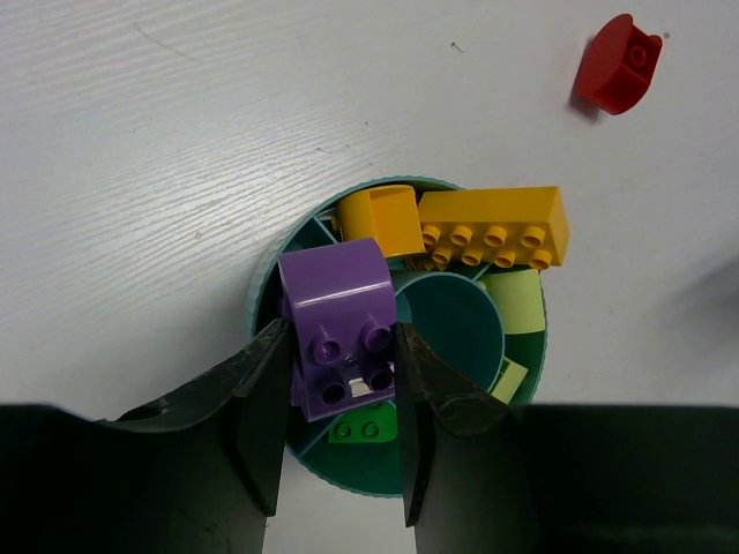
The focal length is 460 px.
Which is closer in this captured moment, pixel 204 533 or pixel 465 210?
pixel 204 533

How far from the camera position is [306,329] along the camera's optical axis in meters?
0.134

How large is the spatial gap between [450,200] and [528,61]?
197 millimetres

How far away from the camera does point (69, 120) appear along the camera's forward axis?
0.244 meters

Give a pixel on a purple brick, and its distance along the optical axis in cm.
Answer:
(335, 293), 13.4 cm

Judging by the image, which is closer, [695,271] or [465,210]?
[465,210]

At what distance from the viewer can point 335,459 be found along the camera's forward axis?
0.714ft

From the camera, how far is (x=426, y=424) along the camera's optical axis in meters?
0.077

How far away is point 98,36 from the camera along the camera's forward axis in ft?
0.810

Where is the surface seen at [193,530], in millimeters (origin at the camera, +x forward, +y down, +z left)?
(67, 37, 25)

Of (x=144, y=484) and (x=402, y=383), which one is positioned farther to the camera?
(x=402, y=383)

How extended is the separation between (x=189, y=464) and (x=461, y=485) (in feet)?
0.112

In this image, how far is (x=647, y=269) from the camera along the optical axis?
38.0 cm

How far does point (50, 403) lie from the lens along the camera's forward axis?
25.3 centimetres

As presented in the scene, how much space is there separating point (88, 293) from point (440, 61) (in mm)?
269

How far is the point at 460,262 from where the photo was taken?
0.228 m

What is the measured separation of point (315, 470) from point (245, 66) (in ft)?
0.757

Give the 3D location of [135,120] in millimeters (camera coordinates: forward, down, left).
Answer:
(254, -91, 127)

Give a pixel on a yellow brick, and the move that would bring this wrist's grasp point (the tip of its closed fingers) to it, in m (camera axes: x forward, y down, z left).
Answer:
(493, 229), offset (0.043, -0.039, -0.062)

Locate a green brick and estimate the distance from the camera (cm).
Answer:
(367, 426), 24.9 cm
